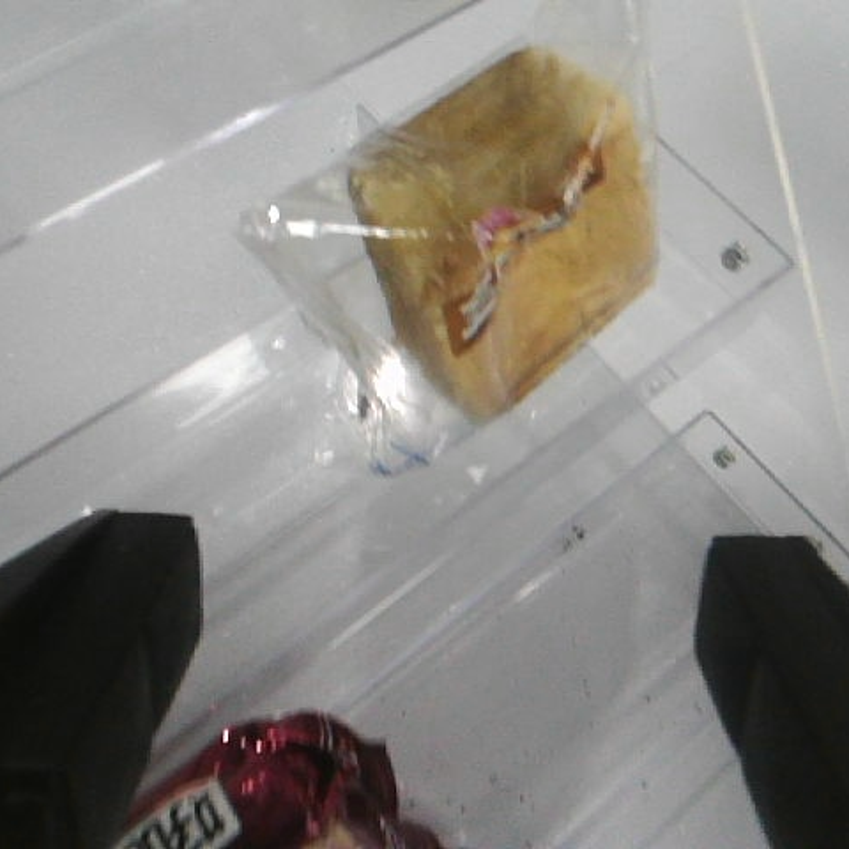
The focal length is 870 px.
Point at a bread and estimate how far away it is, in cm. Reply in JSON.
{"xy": [504, 204], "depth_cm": 19.3}
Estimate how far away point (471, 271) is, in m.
0.193
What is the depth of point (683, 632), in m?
0.333
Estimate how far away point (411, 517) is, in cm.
35.0
